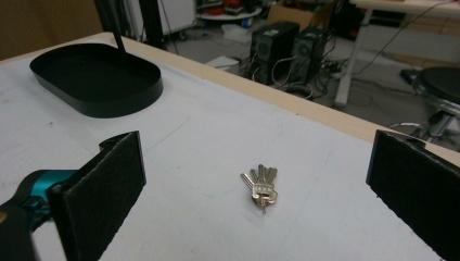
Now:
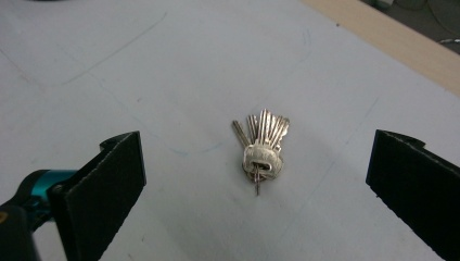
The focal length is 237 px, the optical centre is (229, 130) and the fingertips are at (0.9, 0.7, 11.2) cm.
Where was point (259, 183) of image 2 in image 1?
[264, 208]
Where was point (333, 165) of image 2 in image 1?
[310, 193]
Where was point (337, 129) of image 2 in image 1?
[309, 172]
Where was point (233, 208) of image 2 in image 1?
[250, 225]
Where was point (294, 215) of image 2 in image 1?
[291, 225]
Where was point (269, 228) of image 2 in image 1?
[276, 235]
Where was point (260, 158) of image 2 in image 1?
[262, 190]
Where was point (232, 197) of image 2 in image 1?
[248, 218]
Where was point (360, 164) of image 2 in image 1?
[328, 191]
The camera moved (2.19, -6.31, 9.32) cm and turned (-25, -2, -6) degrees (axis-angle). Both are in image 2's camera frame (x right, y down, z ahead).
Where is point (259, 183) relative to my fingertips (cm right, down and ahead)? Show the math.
Match in image 1: (264, 208)
Lens distortion: small
Corrected for the turn = (264, 208) rotated by (25, 2, 6) degrees = (268, 106)
Disparity in y = 106 − 183 = -77 px
Pixels from centre = 106 − 130 = -24 px
Depth = (focal length × move down − pixels from centre × move ahead) / disparity = (237 × (-6.31) − (-24) × 9.32) / (-77) = (-1495.47 − (-223.68)) / (-77) = -1271.79 / (-77) = 16.5 cm
Right of the camera = (x − centre x) × depth / focal length = (259 − 229) × 16.5 / 237 = 2.1 cm
Down from the camera = (y − centre y) × depth / focal length = (183 − 130) × 16.5 / 237 = 3.7 cm
From the fingertips = (right, down, depth) − fingertips = (2.1, 3.7, 16.5) − (0.9, 0.7, 11.2) = (1.2, 3.0, 5.3) cm
Would the fingertips close on that exact spot? no
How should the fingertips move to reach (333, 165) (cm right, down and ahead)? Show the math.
Match in image 1: (310, 193)
Lens distortion: small
Corrected for the turn = (310, 193) rotated by (25, 2, 6) degrees = (316, 97)
Disparity in y = 97 − 165 = -68 px
Pixels from centre = 97 − 130 = -33 px
Depth = (focal length × move down − pixels from centre × move ahead) / disparity = (237 × (-6.31) − (-33) × 9.32) / (-68) = (-1495.47 − (-307.56)) / (-68) = -1187.91 / (-68) = 17.5 cm
Right of the camera = (x − centre x) × depth / focal length = (333 − 229) × 17.5 / 237 = 7.7 cm
Down from the camera = (y − centre y) × depth / focal length = (165 − 130) × 17.5 / 237 = 2.6 cm
From the fingertips = (right, down, depth) − fingertips = (7.7, 2.6, 17.5) − (0.9, 0.7, 11.2) = (6.8, 1.9, 6.3) cm
Would the fingertips close on that exact spot? no
